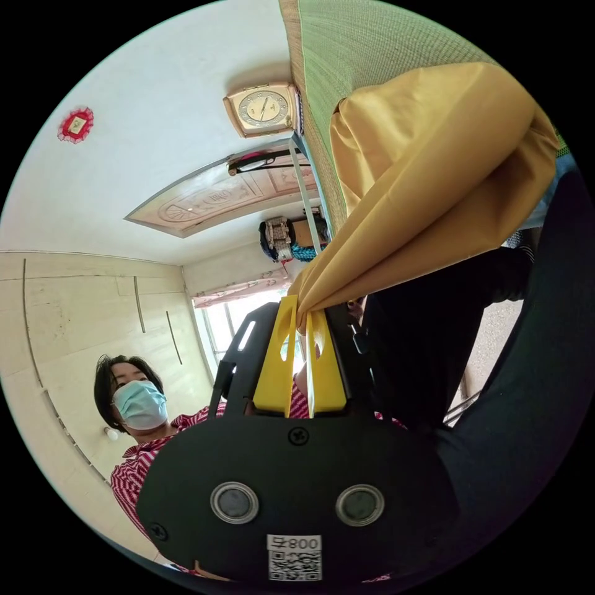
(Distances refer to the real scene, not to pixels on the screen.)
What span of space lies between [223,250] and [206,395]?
3352mm

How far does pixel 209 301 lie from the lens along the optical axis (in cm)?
349.4

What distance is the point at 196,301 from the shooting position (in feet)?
11.592

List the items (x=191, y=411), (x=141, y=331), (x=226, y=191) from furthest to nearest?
(x=191, y=411) > (x=141, y=331) > (x=226, y=191)

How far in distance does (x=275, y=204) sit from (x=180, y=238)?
1.584 m

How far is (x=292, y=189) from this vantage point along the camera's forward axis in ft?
6.461

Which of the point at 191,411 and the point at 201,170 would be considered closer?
the point at 201,170

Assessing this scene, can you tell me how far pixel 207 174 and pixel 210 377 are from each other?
4.140 metres

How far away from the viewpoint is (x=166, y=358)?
2651mm

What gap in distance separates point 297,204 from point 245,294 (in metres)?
1.951

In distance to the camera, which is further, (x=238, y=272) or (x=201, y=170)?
(x=238, y=272)

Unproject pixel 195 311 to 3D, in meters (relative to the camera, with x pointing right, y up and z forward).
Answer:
(-2.315, -0.183, 3.641)

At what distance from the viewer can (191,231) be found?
7.367 feet

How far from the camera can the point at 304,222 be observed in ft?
8.279

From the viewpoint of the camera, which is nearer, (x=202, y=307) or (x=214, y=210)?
(x=214, y=210)

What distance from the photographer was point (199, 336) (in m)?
3.664

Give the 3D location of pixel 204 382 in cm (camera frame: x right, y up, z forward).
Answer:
(-215.7, -186.6, 353.9)

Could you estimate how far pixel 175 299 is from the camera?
10.571 ft

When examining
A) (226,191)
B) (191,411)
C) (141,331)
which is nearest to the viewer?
(226,191)

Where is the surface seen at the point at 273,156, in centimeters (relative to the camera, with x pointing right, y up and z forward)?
(-17.6, 118.7, 108.9)

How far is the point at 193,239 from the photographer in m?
2.443

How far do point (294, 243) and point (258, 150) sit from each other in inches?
59.46

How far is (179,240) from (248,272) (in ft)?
4.811
